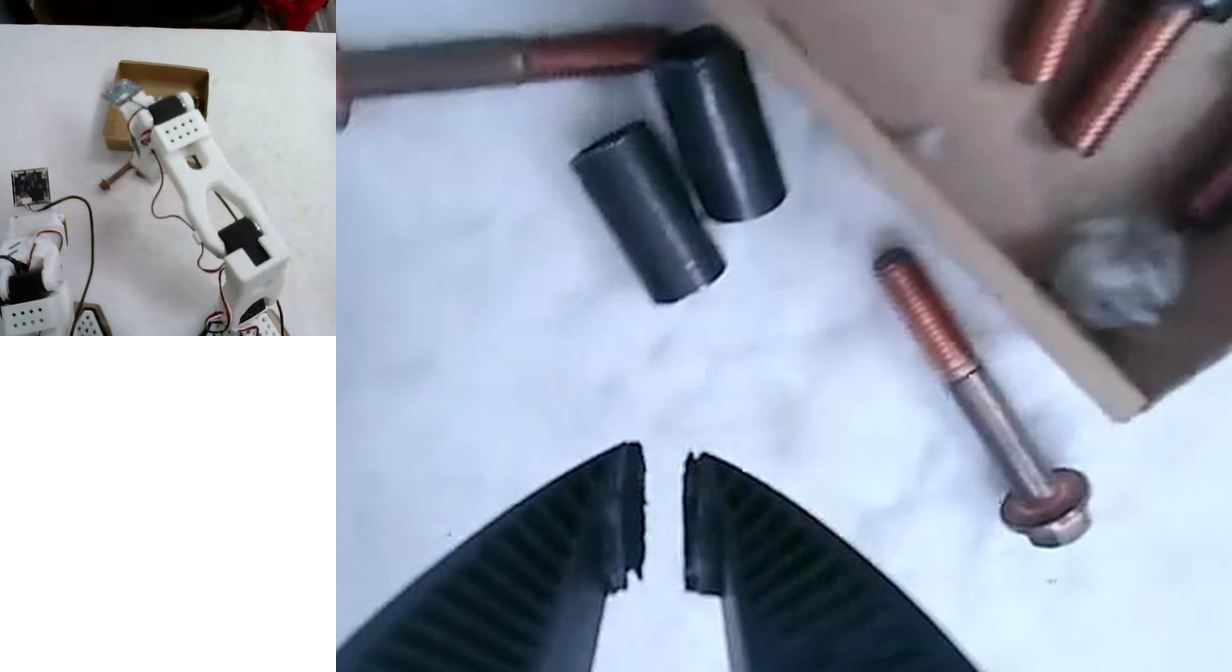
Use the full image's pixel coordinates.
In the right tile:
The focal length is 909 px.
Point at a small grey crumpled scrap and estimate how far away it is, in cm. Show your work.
Location: (1118, 268)
Opposite edges: (1118, 214), (1118, 328)
Span in the image = 328 - 214 = 114 px
Physical span ≈ 2.4 cm
Depth = focal length · physical span / span in the image = 909 · 2.4 / 114 = 19.1 cm
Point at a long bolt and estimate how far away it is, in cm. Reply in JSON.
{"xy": [437, 66], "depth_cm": 17.8}
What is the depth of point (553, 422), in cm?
21.3
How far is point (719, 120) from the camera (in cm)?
17.4
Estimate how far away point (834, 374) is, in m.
0.21
